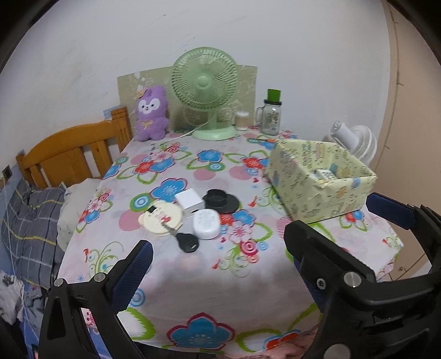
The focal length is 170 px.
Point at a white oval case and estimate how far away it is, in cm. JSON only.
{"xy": [207, 224], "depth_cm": 25.7}
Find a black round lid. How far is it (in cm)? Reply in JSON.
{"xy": [220, 201], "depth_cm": 30.2}
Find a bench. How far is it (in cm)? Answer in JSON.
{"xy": [210, 282], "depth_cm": 20.2}
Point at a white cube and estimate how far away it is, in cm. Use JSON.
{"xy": [189, 203], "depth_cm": 28.8}
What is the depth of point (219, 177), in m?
0.392
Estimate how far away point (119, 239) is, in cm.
24.7
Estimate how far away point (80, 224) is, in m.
0.261
